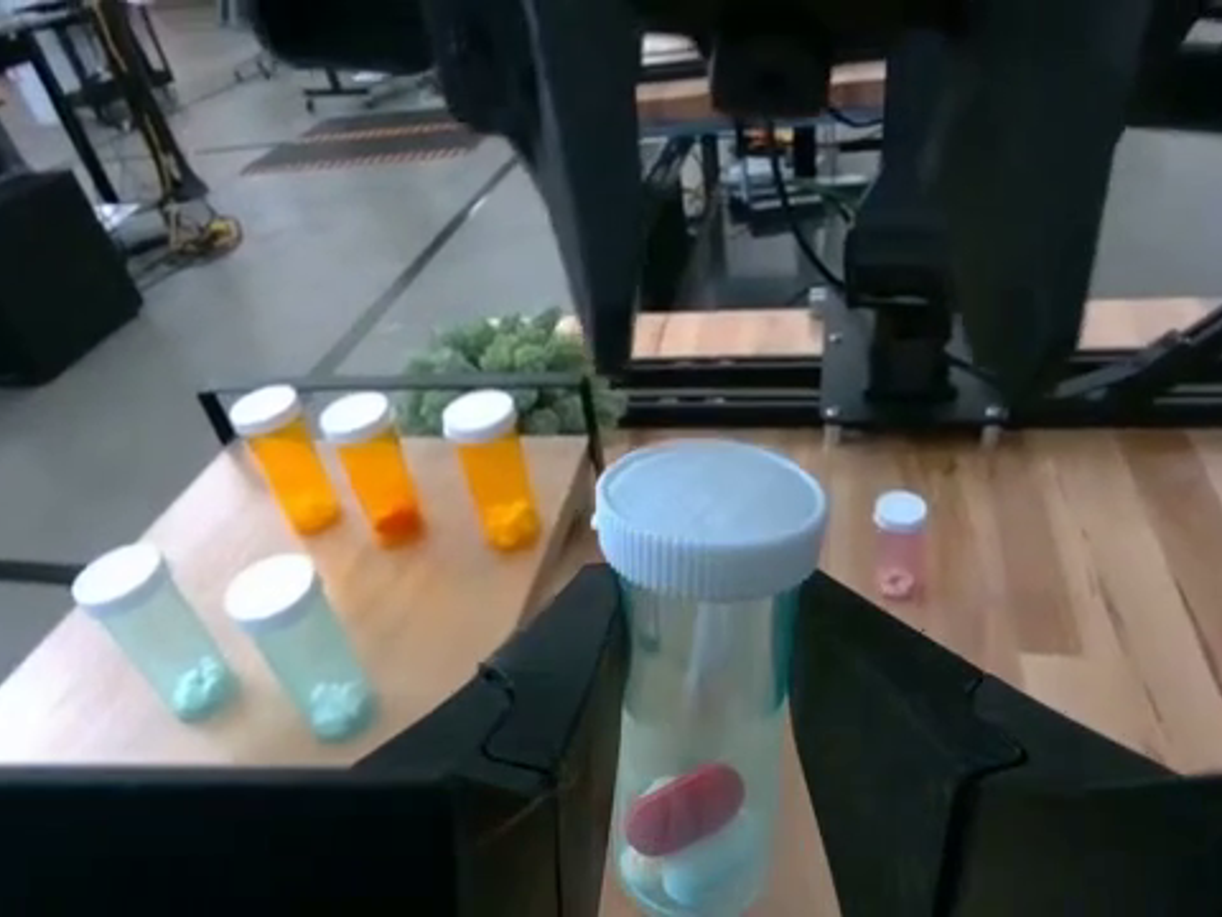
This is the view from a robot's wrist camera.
To tow the white-capped translucent green medicine bottle seen at x=123, y=589 over to the white ribbed cap seen at x=714, y=508, which way should the robot drag it, left or right? Right
A box must be placed so both the white ribbed cap seen at x=714, y=508 and the white-capped translucent green medicine bottle seen at x=123, y=589 are to its left in the image. Which one should it sit just beside, the white-capped translucent green medicine bottle seen at x=123, y=589 or the white ribbed cap seen at x=714, y=508? The white ribbed cap
If both were identical tools, which would look larger to this wrist camera, the white-capped translucent green medicine bottle seen at x=123, y=589 or the white ribbed cap seen at x=714, y=508? The white ribbed cap
